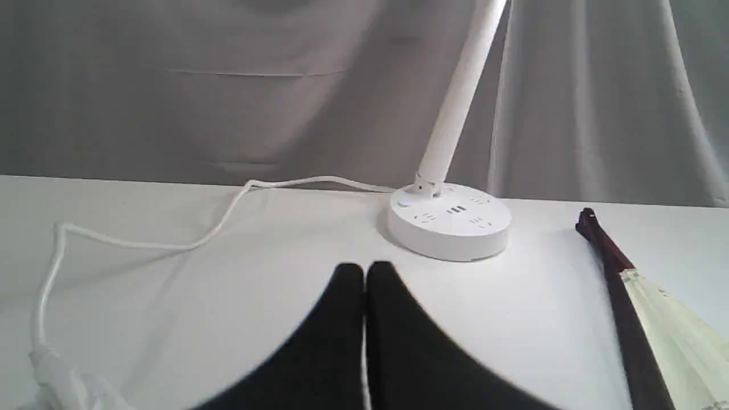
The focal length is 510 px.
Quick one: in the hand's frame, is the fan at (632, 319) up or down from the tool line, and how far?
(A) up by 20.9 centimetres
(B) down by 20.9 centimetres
B
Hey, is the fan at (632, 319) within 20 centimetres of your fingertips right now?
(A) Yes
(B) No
B
